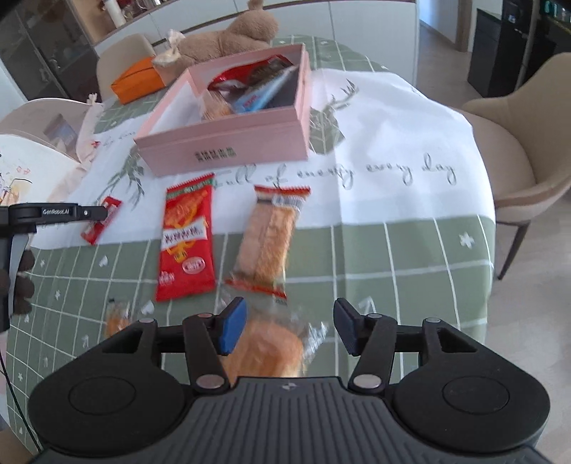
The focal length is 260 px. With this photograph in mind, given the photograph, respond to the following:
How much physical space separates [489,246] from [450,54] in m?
2.907

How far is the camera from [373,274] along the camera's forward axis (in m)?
0.202

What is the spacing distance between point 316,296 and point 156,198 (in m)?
0.227

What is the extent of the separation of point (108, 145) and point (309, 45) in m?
0.463

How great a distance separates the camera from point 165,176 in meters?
0.311

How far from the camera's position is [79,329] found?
225 millimetres

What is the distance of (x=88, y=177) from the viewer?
376 millimetres

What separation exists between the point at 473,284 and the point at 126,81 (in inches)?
28.28

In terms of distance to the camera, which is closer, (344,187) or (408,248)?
(408,248)

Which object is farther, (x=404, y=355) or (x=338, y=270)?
(x=338, y=270)

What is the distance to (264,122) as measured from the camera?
236 mm

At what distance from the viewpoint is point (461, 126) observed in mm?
262

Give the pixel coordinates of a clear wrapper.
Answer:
(268, 350)

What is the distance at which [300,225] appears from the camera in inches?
9.35

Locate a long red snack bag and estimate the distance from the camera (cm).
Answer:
[187, 239], 24.2 cm

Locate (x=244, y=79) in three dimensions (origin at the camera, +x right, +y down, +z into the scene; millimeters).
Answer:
(-61, -224, 317)

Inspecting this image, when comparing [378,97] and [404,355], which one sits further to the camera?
[378,97]

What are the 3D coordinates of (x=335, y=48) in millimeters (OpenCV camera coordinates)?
(95, -387, 427)

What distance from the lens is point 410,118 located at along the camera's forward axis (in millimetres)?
279

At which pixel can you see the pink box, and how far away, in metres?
(228, 143), 0.259 metres

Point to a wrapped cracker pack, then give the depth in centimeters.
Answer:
(268,239), 21.7 centimeters
